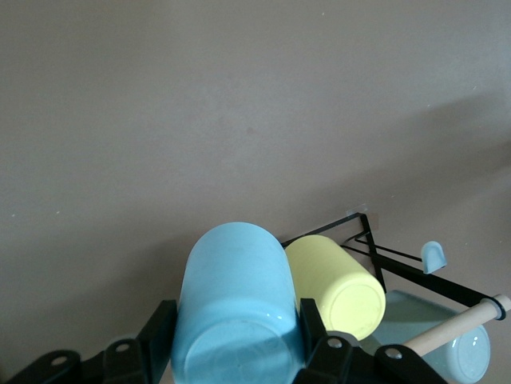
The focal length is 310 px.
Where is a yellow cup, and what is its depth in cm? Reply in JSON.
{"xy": [348, 295], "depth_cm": 23.6}
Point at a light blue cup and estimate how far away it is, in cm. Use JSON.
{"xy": [238, 335], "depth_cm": 12.2}
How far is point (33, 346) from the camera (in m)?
0.32
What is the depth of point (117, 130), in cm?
33.1
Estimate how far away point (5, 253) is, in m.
0.31
